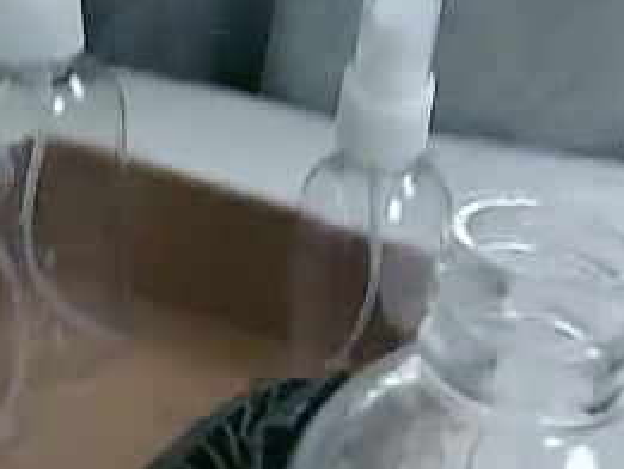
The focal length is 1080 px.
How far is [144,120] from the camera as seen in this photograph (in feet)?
1.63

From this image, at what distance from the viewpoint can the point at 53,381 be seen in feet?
1.16

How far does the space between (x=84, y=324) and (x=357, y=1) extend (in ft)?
0.64

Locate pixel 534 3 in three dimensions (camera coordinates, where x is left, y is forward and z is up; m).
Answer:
(-0.095, 0.454, 0.100)

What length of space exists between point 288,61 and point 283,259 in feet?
0.58

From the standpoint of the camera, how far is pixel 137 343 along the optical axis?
368mm

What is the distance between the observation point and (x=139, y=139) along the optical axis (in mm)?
483

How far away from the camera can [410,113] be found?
0.26 m

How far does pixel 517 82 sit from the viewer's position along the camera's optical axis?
0.47m

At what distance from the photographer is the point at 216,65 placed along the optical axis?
0.55m

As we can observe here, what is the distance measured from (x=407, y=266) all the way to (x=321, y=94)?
225mm

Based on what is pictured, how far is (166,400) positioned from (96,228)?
0.06 metres

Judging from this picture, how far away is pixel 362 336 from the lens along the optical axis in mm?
305

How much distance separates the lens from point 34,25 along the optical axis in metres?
0.28

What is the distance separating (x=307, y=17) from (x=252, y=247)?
168 millimetres

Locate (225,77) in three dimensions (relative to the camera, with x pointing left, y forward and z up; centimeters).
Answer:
(4.2, 55.4, 7.8)

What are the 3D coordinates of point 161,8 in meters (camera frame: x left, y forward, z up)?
(0.071, 0.537, 0.108)

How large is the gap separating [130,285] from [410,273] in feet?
0.40
